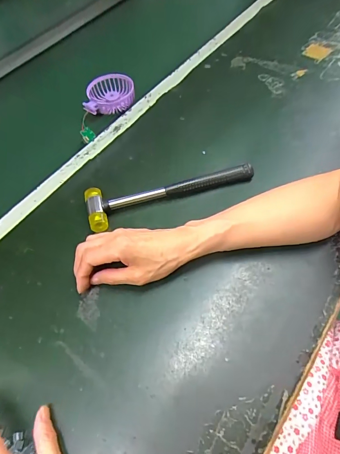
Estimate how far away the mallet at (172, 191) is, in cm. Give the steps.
Edges: (84, 202), (253, 175)
Physical size ~ 24.5 cm
Size in the image = sqrt((253 - 84)**2 + (202 - 175)**2) = 171 px
Focal length ~ 310 px
Distance = focal length * physical size / size in the image = 310 * 24.5 / 171 = 44.4 cm
